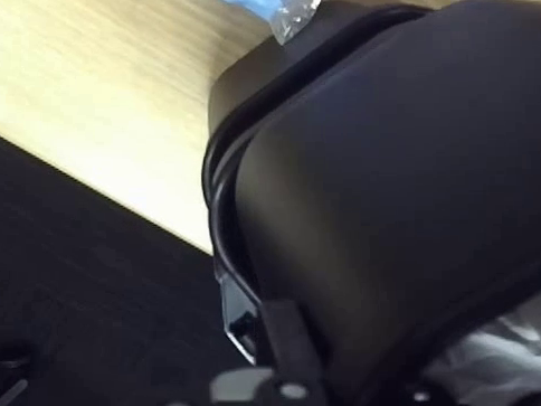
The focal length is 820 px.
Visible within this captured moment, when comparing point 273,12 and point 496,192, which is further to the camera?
point 273,12

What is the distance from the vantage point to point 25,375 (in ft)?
4.49

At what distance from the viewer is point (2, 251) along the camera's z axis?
1.35m

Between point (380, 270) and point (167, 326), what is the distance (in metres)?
1.31

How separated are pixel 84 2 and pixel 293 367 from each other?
0.39m

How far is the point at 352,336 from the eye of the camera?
0.452 feet

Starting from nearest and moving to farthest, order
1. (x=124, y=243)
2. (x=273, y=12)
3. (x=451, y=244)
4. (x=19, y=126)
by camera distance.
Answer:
(x=451, y=244), (x=273, y=12), (x=19, y=126), (x=124, y=243)

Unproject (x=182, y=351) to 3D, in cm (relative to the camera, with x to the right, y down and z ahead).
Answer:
(-15.7, 26.6, 144.5)

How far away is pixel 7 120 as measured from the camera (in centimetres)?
50.1

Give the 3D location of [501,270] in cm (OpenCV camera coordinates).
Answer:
(3.4, 1.0, 12.6)

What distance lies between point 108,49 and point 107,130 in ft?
0.16

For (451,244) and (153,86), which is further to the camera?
(153,86)

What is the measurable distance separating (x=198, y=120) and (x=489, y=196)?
38.1 cm

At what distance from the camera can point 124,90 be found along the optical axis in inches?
19.83

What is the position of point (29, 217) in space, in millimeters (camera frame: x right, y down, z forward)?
(-404, 23, 1342)

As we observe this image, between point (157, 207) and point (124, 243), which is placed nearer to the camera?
point (157, 207)

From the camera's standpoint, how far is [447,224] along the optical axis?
5.72 inches

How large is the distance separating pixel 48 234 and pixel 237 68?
0.97m

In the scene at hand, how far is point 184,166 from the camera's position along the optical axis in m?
0.52

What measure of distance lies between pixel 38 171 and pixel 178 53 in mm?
883

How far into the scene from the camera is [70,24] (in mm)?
488

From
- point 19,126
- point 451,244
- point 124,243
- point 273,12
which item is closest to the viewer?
point 451,244

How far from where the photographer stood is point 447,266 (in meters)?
0.14
